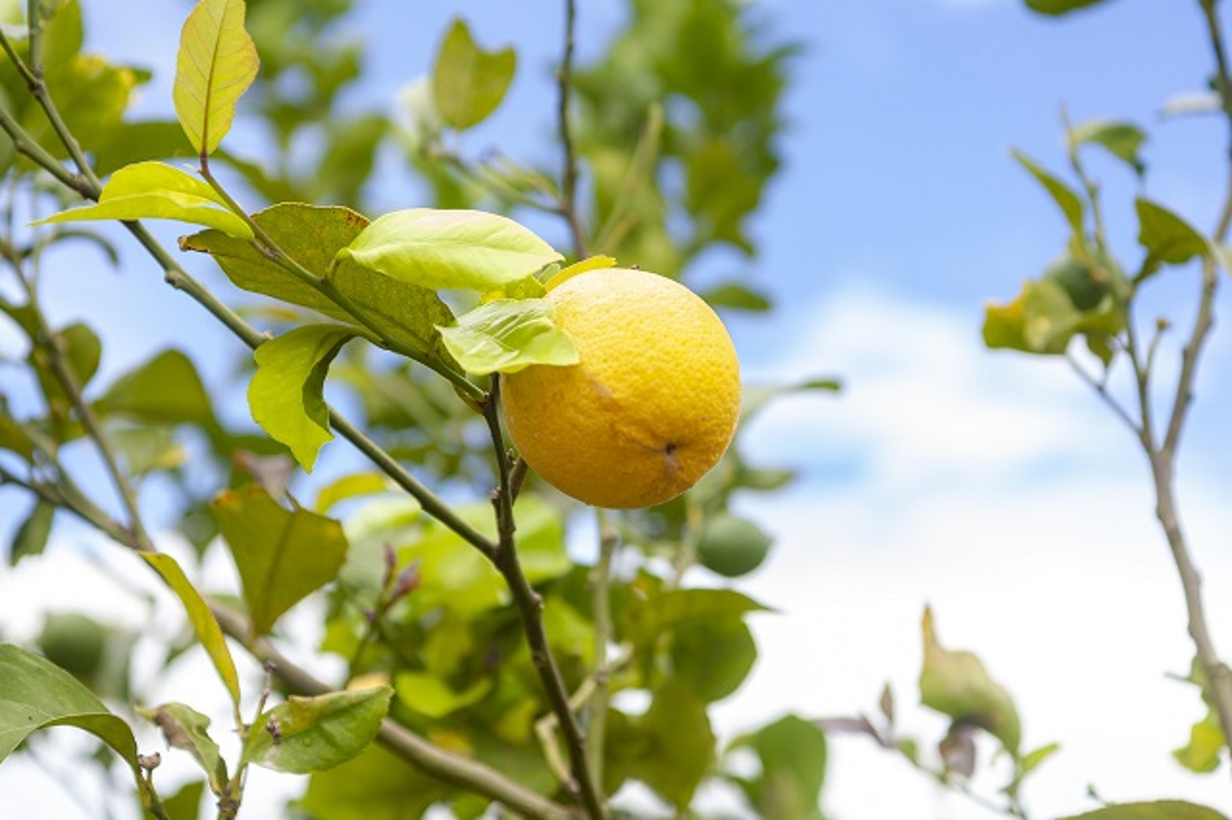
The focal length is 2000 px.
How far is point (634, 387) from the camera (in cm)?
57.2
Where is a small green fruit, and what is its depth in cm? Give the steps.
Pixel: (732, 545)
Opposite edges: (697, 545), (769, 547)
Span in the image = √((769 - 697)² + (547 - 545)²) = 72 px
Actual span ≈ 3.3 cm
Distance from the camera = focal length · actual span / span in the image = 2000 · 3.3 / 72 = 91.7 cm
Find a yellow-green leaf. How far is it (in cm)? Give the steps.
Pixel: (449, 249)
Opposite edges: (339, 251), (559, 255)
Span in the image = √((559 - 339)² + (255 - 251)²) = 220 px
Actual span ≈ 6.0 cm
Distance from the camera = focal length · actual span / span in the image = 2000 · 6.0 / 220 = 54.5 cm
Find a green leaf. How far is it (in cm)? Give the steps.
Pixel: (318, 256)
Opposite edges: (197, 233), (445, 324)
Span in the image = √((445 - 197)² + (324 - 233)²) = 264 px
Actual span ≈ 7.6 cm
Distance from the camera = focal length · actual span / span in the image = 2000 · 7.6 / 264 = 57.6 cm
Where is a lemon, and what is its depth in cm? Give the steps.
Pixel: (628, 391)
Opposite edges: (574, 497), (682, 285)
Span in the image = √((682 - 574)² + (497 - 285)²) = 238 px
Actual span ≈ 6.9 cm
Distance from the camera = focal length · actual span / span in the image = 2000 · 6.9 / 238 = 58.0 cm
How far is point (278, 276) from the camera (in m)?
0.581
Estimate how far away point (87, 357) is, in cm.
94.0
